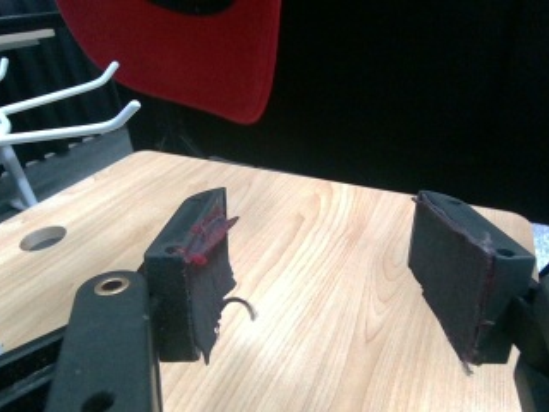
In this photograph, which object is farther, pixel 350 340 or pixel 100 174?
pixel 100 174

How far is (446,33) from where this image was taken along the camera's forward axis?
3.428 ft

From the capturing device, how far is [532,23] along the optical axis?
3.115ft

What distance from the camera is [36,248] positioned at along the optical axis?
43.3 cm

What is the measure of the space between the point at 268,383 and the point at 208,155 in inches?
59.75

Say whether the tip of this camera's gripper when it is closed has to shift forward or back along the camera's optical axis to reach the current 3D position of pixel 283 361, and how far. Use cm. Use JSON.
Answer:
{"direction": "forward", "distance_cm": 16.9}

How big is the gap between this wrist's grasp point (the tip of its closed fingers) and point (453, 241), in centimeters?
4.1

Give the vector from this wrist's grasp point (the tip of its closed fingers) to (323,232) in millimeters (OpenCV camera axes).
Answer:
(42, 22, 307)

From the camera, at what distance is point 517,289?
71mm

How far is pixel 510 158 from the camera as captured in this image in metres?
1.151

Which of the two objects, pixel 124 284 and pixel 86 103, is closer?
pixel 124 284

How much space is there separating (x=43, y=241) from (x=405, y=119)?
110.8 cm

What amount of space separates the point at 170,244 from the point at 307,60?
131.1 cm

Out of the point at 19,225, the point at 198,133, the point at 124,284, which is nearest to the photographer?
the point at 124,284

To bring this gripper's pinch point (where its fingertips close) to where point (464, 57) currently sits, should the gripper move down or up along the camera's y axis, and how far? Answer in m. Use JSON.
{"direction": "up", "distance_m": 0.439}

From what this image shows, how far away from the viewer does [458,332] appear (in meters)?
0.082

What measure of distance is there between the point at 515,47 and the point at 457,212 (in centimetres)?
117.8

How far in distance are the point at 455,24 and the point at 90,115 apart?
2.144m

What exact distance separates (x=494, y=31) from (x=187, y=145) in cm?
115.3

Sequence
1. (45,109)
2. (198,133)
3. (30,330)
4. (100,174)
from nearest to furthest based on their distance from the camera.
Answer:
(30,330) → (100,174) → (198,133) → (45,109)

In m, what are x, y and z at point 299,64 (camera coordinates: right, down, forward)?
(0.088, -0.494, 1.297)

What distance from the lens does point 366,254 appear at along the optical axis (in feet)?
1.252

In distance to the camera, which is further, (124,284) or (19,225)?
(19,225)

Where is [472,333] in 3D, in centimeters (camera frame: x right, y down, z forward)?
(4.2, 2.7, 7.7)

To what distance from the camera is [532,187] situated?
1171mm

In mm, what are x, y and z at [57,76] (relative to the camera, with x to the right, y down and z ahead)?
(-1236, -739, 2153)

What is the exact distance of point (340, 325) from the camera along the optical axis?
0.307 meters
